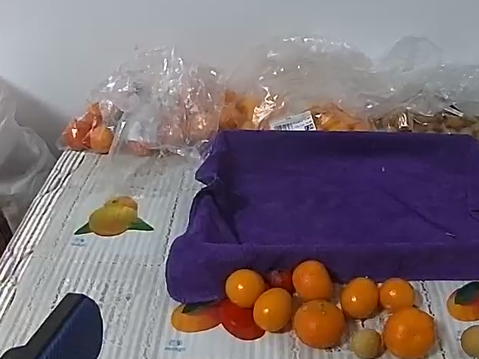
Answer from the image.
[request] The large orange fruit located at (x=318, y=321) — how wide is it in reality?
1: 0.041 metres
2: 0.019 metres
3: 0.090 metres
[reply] 1
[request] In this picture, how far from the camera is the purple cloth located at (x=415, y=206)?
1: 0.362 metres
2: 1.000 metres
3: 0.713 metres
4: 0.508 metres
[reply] 4
